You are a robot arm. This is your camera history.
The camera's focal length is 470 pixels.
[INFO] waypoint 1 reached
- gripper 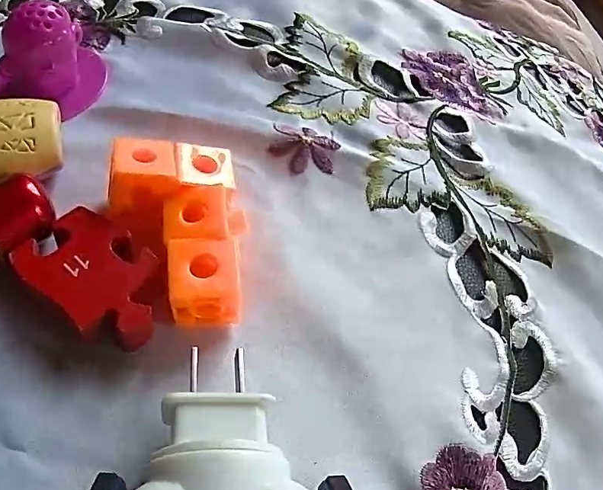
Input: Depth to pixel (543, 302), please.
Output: 182 mm
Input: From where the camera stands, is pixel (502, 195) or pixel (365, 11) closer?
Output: Pixel (502, 195)
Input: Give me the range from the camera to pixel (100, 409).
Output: 116 mm
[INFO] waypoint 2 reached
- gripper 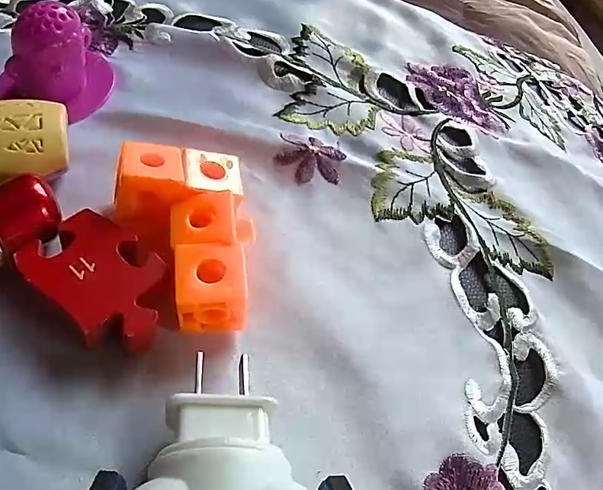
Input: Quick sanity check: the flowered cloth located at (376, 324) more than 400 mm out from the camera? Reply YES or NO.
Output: NO
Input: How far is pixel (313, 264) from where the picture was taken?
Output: 163 mm
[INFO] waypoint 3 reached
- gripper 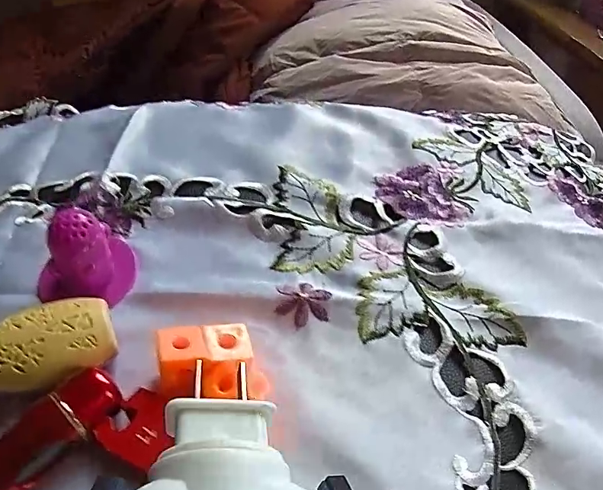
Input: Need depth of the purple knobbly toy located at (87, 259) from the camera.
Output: 215 mm
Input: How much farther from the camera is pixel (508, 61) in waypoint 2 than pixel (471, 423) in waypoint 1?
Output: 182 mm
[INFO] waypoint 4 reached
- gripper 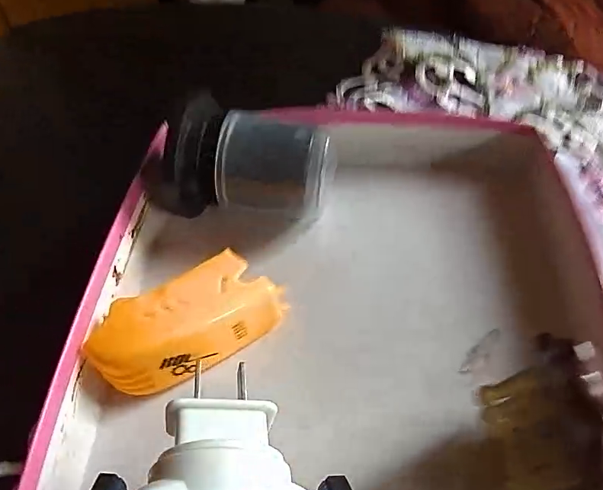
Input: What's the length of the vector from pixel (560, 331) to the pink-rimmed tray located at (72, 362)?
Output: 183 mm
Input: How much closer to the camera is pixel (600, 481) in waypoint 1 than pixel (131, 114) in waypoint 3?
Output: 221 mm
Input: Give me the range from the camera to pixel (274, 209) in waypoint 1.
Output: 171 mm
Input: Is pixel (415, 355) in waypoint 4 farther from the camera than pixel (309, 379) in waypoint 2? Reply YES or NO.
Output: YES
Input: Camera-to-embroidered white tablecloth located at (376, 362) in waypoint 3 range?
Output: 214 mm
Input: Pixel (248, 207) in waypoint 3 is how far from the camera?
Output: 289 mm
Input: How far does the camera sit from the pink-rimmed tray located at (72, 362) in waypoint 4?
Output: 145 mm
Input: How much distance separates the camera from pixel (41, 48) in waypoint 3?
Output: 613 mm
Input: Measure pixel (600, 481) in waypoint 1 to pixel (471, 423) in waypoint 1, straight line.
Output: 72 mm
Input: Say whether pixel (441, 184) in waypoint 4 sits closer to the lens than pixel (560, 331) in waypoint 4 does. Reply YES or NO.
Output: NO
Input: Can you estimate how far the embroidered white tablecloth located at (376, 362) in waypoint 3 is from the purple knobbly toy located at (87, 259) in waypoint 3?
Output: 149 mm
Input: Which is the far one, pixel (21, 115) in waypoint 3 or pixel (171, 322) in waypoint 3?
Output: Pixel (21, 115) in waypoint 3
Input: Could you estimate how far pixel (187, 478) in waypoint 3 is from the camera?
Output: 85 mm
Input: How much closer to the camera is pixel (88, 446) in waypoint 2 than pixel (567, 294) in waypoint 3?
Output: 148 mm
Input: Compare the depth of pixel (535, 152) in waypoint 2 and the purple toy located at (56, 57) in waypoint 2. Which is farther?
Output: Pixel (535, 152) in waypoint 2
